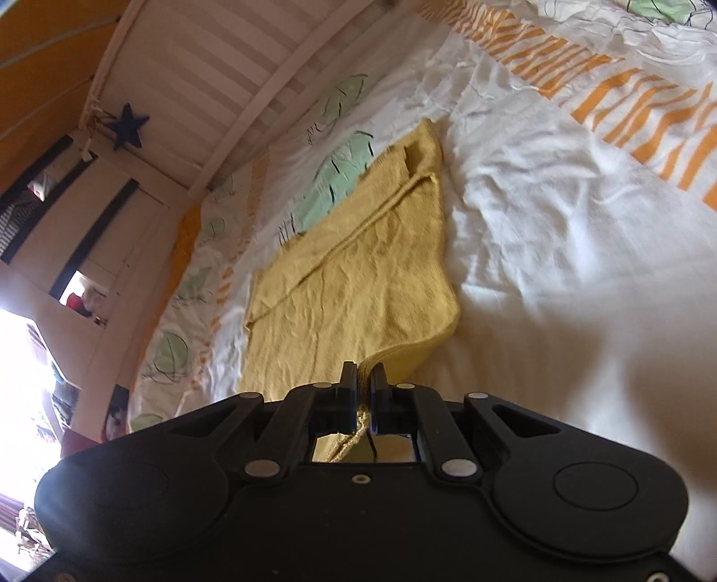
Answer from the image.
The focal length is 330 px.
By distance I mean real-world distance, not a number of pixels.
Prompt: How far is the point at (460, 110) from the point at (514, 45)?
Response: 15.4 centimeters.

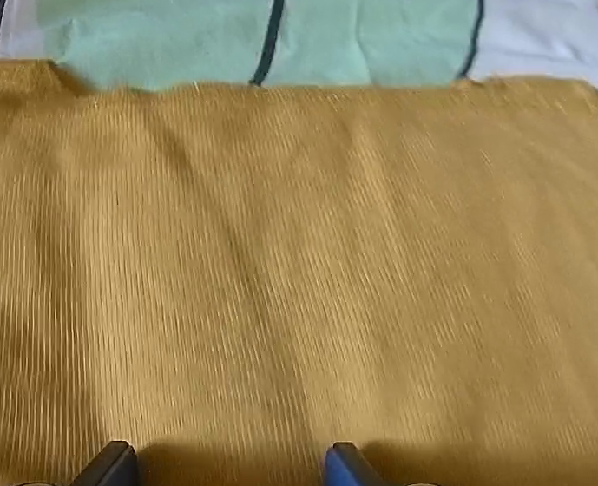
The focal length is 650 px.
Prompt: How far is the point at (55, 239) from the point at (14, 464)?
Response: 6.8 centimeters.

